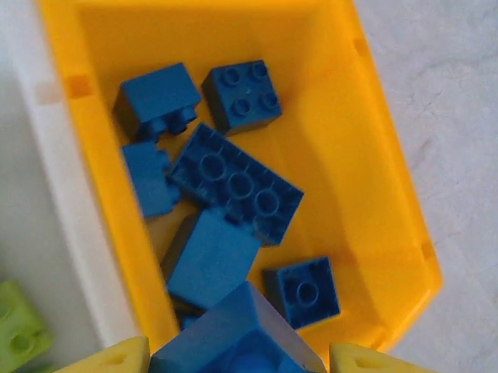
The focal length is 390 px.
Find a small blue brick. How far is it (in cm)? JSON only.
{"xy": [156, 102], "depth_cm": 16.5}
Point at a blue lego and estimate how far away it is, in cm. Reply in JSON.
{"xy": [213, 171], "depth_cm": 18.6}
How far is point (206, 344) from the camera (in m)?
0.079
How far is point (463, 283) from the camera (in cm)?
27.4
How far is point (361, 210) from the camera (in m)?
0.173
